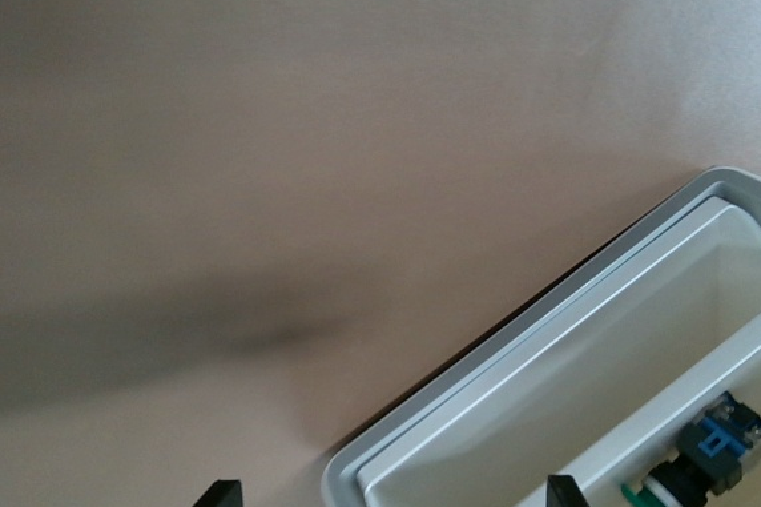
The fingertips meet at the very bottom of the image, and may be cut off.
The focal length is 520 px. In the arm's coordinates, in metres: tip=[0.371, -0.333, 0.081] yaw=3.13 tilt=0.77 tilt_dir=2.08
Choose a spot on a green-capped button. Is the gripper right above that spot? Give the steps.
Green-capped button: at (681, 482)
Where the gripper would land: (316, 318)
Error right in the image ≈ 0.145 m
Error up in the image ≈ -0.092 m
Image right, in the arm's axes = (cos(yaw), sin(yaw)) = (cos(3.13), sin(3.13)) = (-1.000, 0.012)
Image up, in the arm's axes = (-sin(yaw), cos(yaw)) = (-0.012, -1.000)
Move = error right × image right + error up × image up = 0.145 × (-1.000, 0.012) + (-0.092) × (-0.012, -1.000) = (-0.144, 0.094) m
New position = tip + move = (0.371, -0.333) + (-0.144, 0.094) = (0.227, -0.239) m
Length of the move = √((-0.144)² + 0.094²) = 0.172 m
Lined up (within 0.02 m)? 0.172 ≥ 0.02, so no
